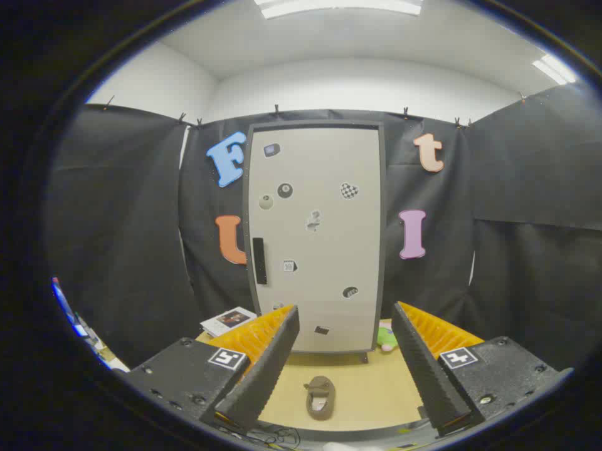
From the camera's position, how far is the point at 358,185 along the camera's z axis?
50.5 centimetres

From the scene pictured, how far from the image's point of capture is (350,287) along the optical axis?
53.6cm

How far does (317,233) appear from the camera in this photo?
53.2 centimetres

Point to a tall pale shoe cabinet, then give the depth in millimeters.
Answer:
[315, 238], 534 millimeters

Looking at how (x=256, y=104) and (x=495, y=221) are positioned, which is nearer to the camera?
(x=495, y=221)

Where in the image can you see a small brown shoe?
[320, 396]

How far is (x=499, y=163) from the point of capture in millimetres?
759

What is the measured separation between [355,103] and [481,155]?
863 millimetres

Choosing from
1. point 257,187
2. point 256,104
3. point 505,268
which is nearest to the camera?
point 257,187

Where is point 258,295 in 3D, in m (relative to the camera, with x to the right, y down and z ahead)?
(-0.135, 0.240, 0.581)

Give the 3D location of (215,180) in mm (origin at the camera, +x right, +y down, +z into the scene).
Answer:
(-538, -319, 1168)

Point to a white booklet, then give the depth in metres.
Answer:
[227, 321], 0.843 metres

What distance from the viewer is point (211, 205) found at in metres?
1.166

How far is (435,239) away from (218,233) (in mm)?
1257

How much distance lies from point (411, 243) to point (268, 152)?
2.946 feet

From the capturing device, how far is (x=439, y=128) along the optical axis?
90.8cm

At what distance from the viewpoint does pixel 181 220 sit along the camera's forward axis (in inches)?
46.11

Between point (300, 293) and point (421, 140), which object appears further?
point (421, 140)

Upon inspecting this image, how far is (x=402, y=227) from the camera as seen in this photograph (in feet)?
3.286

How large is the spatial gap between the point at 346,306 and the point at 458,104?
1557 mm
